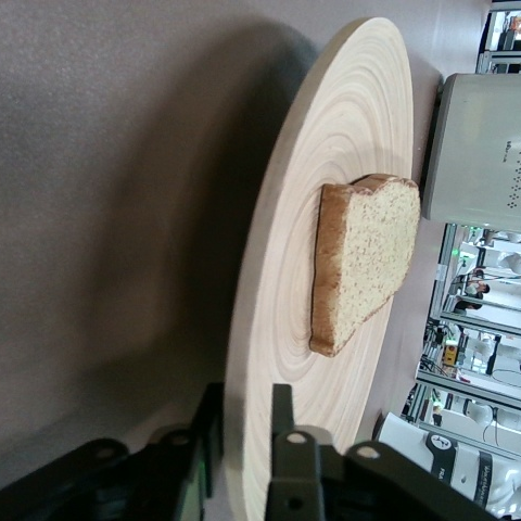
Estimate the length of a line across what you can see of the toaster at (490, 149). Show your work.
True size ≈ 23.8 cm
Edges: (476, 226), (505, 73)
Size in the image = √((505 − 476)² + (226 − 73)²) = 156 px
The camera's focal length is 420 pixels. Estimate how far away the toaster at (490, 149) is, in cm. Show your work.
Distance from the camera = focal length × true size / size in the image = 420 × 23.8 / 156 = 64.1 cm
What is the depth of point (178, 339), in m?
0.183
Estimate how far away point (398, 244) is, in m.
0.356
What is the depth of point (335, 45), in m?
0.169
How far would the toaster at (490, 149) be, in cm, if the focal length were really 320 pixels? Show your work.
Distance from the camera = focal length × true size / size in the image = 320 × 23.8 / 156 = 48.8 cm
